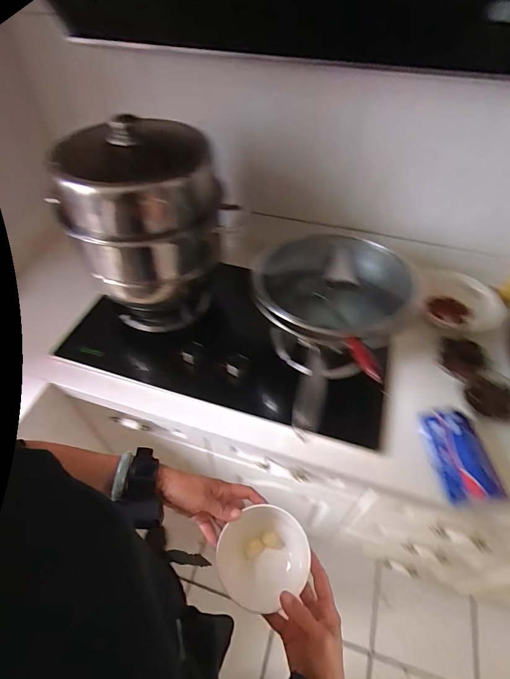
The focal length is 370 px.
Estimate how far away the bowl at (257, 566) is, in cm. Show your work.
Opposite edges: (263, 503), (263, 615)
Real size ≈ 14.5 cm
Size in pixels = 615 - 503 = 112 px
Depth = focal length * real size / size in pixels = 370 * 14.5 / 112 = 47.9 cm
